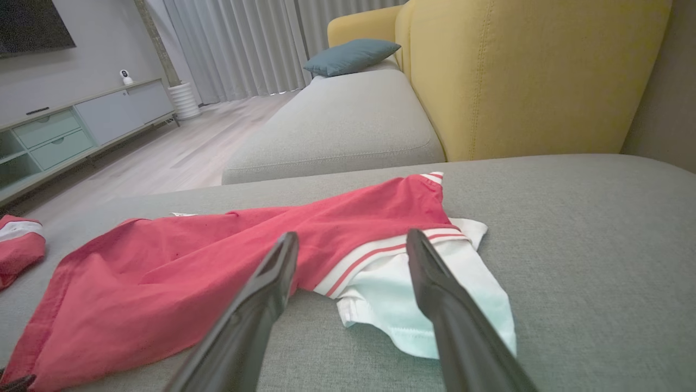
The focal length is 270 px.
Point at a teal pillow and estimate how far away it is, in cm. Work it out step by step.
Location: (349, 57)
Endpoints: (309, 71), (393, 42)
Apparent size = √((393 - 309)² + (71 - 42)²) = 89 px
Real size ≈ 54.3 cm
Depth = focal length · real size / apparent size = 270 · 54.3 / 89 = 164.7 cm
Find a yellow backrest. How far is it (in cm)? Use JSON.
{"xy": [528, 69], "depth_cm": 42.2}
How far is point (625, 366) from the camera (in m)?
0.156
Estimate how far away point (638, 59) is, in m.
0.394
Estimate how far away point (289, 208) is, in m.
0.300
